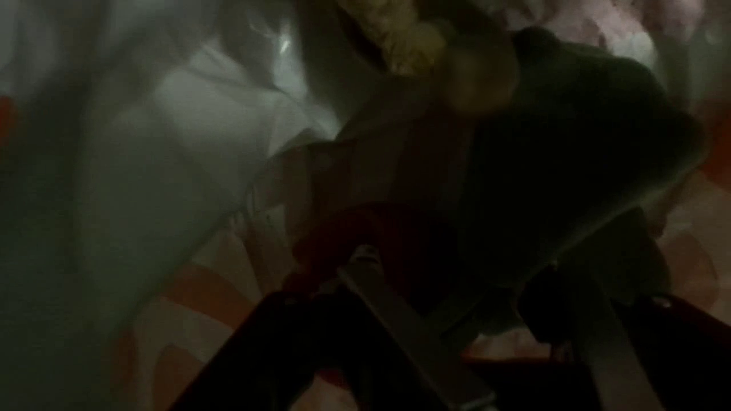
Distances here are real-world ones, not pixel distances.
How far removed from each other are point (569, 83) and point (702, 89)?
49 millimetres

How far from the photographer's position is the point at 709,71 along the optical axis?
0.422 feet

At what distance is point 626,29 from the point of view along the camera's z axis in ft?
0.444

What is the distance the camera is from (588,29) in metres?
0.140

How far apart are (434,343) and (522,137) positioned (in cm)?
6.5

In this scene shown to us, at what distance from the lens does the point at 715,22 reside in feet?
0.406

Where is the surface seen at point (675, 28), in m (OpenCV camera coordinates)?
(0.095, -0.056, 0.129)

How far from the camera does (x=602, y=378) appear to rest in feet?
0.264

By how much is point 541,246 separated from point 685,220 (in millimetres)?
71

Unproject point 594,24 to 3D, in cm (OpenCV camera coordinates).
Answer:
(7.4, -6.1, 13.8)

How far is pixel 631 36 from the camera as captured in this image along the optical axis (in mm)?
136

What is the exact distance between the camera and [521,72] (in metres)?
0.122

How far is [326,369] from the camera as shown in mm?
119

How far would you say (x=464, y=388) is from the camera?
0.074m

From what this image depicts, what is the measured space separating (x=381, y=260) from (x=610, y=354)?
0.067 m

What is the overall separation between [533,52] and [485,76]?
16 mm

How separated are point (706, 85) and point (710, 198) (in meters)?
0.038

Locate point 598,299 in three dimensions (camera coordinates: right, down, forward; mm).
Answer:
(62, 25, 113)
